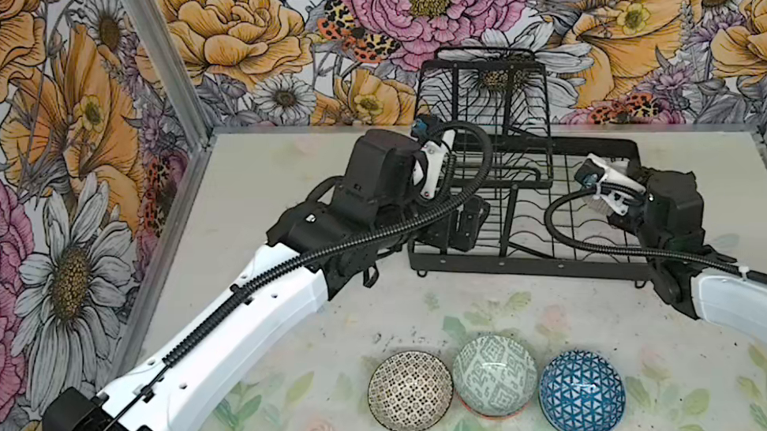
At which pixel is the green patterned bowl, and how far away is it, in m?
(495, 376), 0.880 m
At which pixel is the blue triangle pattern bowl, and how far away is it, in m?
(581, 395), 0.856 m
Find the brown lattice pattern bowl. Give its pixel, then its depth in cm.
(410, 391), 87.9 cm
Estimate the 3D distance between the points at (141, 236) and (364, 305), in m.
0.428
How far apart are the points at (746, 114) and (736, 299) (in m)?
0.776
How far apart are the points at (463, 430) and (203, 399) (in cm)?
49.0
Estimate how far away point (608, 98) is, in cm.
122.8
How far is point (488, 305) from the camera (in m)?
0.982
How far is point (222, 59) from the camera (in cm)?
114.8
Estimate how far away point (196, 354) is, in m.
0.453
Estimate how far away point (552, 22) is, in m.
1.088
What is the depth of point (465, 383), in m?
0.862
